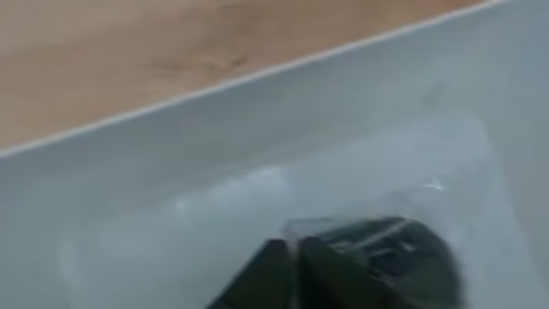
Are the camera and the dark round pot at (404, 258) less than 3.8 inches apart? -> No.
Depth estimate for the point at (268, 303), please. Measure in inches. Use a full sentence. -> The z-distance from the camera to the point at (268, 303) is 2.8 inches.
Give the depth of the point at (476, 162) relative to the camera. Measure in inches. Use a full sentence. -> Looking through the camera, the point at (476, 162) is about 7.6 inches away.
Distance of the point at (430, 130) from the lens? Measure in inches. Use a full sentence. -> The camera depth at the point at (430, 130) is 7.7 inches.
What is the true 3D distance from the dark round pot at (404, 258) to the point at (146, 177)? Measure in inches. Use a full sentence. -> The vector from the dark round pot at (404, 258) to the point at (146, 177) has a length of 4.0 inches.
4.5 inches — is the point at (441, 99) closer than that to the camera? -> No.
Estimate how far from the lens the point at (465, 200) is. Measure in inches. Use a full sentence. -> Measured from the camera, the point at (465, 200) is 7.5 inches away.
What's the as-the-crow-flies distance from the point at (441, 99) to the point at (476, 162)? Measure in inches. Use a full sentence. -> A straight line from the point at (441, 99) to the point at (476, 162) would be 1.1 inches long.
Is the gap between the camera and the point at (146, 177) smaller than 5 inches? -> No.
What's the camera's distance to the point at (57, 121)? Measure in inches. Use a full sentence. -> From the viewpoint of this photo, the point at (57, 121) is 7.2 inches away.
